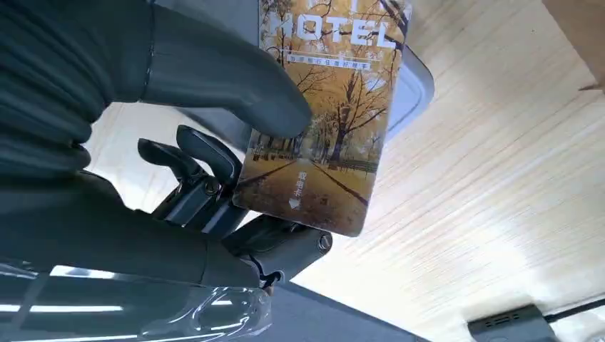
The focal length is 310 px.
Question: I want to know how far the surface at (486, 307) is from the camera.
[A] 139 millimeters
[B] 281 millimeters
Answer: [B] 281 millimeters

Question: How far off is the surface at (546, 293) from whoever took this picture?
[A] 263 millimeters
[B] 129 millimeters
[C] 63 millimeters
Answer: [A] 263 millimeters

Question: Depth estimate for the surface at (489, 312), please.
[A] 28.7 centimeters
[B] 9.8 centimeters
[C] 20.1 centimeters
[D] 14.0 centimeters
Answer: [A] 28.7 centimeters

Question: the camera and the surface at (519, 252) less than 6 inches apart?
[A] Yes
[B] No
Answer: [B] No

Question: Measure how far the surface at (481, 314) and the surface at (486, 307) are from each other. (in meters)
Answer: 0.014 meters

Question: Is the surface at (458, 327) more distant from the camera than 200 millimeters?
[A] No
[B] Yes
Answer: [B] Yes

